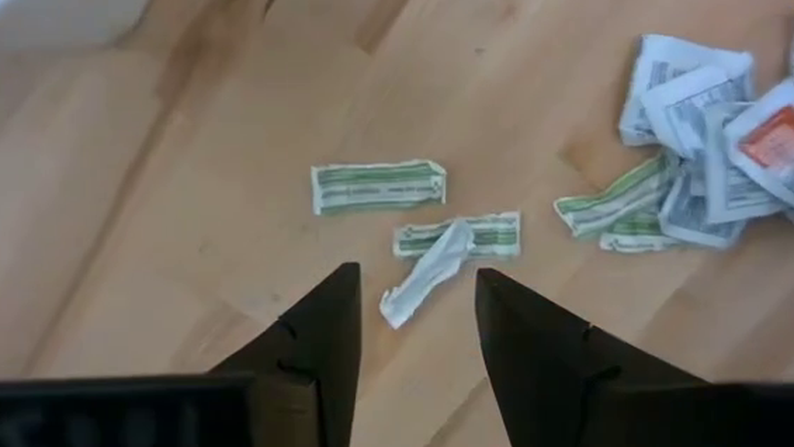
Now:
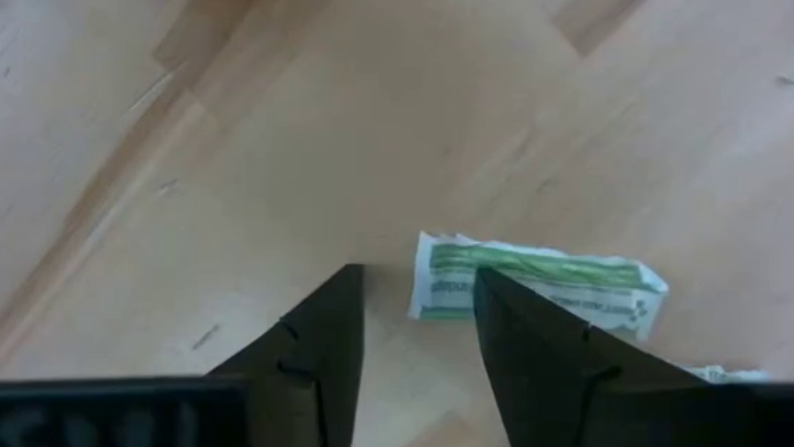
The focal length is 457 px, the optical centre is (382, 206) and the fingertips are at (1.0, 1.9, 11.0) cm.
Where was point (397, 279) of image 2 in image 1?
[303, 195]
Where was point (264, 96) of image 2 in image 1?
[214, 106]
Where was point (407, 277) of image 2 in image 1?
[308, 193]
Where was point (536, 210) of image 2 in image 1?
[368, 140]
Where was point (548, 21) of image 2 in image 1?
[351, 42]
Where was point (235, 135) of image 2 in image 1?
[202, 129]
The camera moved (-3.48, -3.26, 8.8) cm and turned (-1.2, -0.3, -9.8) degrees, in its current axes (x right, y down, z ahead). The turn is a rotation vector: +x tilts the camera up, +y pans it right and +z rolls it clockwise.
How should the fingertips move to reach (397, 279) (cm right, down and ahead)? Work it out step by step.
In image 1: (303, 195)
Lens distortion: small
Without the rotation = (303, 195) rotated by (1.2, 0.3, 9.8) degrees = (309, 172)
Disparity in y = 172 - 279 = -107 px
Pixels from centre = 172 - 206 = -34 px
Depth = (focal length * move down - pixels from centre * move ahead) / disparity = (457 * (-3.26) - (-34) * 8.8) / (-107) = (-1489.82 - (-299.2)) / (-107) = -1190.62 / (-107) = 11.1 cm
Right of the camera = (x - centre x) * depth / focal length = (397 - 382) * 11.1 / 457 = 0.4 cm
Down from the camera = (y - centre y) * depth / focal length = (279 - 206) * 11.1 / 457 = 1.8 cm
Offset = (right, down, depth) - fingertips = (0.4, 1.8, 11.1) - (1.0, 1.9, 11.0) = (-0.6, -0.1, 0.1) cm
Is that point where the fingertips would close? yes
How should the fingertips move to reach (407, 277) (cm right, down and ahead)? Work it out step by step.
In image 1: (308, 193)
Lens distortion: small
Without the rotation = (308, 193) rotated by (1.2, 0.3, 9.8) degrees = (314, 171)
Disparity in y = 171 - 277 = -106 px
Pixels from centre = 171 - 206 = -35 px
Depth = (focal length * move down - pixels from centre * move ahead) / disparity = (457 * (-3.26) - (-35) * 8.8) / (-106) = (-1489.82 - (-308)) / (-106) = -1181.82 / (-106) = 11.1 cm
Right of the camera = (x - centre x) * depth / focal length = (407 - 382) * 11.1 / 457 = 0.6 cm
Down from the camera = (y - centre y) * depth / focal length = (277 - 206) * 11.1 / 457 = 1.7 cm
Offset = (right, down, depth) - fingertips = (0.6, 1.7, 11.1) - (1.0, 1.9, 11.0) = (-0.4, -0.2, 0.1) cm
Is that point where the fingertips would close? yes
